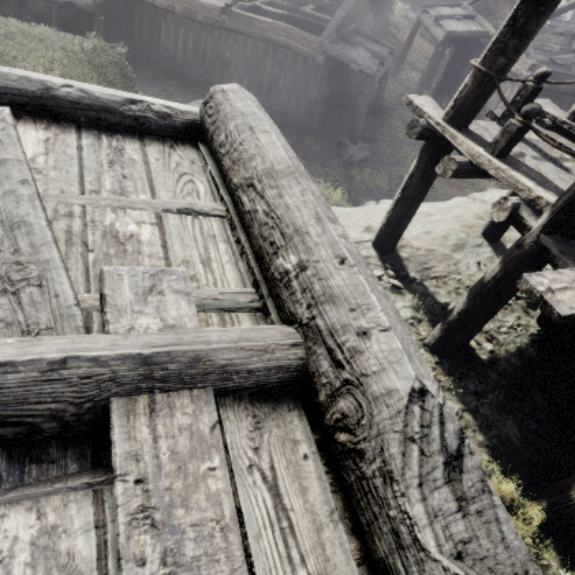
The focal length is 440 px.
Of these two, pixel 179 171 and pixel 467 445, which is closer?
pixel 467 445

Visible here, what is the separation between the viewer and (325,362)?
1.92 metres

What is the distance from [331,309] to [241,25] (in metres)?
19.9

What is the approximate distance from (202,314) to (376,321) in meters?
0.88

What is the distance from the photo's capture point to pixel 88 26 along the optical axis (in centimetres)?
2054

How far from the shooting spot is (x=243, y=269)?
2.58 metres

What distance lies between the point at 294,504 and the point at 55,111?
9.27 ft

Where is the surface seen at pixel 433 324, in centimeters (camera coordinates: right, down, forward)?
(228, 57, 698)

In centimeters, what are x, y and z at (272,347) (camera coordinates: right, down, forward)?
(-7, 27, 196)

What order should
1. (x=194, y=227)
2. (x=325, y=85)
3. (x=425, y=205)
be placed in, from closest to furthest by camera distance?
(x=194, y=227) < (x=425, y=205) < (x=325, y=85)

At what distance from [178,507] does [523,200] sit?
5.03 m

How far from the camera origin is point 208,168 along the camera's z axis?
3142mm

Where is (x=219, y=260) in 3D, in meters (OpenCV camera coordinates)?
(-0.41, -0.16, 2.55)

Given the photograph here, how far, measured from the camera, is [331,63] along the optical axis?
18987 millimetres

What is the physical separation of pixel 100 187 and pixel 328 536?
2.21 meters

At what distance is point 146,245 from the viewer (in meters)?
2.42

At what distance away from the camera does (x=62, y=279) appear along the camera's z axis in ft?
6.31

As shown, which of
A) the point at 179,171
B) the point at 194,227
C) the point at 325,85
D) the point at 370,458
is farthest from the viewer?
the point at 325,85

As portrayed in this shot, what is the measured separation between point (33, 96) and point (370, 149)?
1913 cm

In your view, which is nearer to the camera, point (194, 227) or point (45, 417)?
point (45, 417)

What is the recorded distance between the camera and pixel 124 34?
2020 centimetres

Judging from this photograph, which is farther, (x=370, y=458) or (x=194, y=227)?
(x=194, y=227)

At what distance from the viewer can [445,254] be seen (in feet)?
27.7
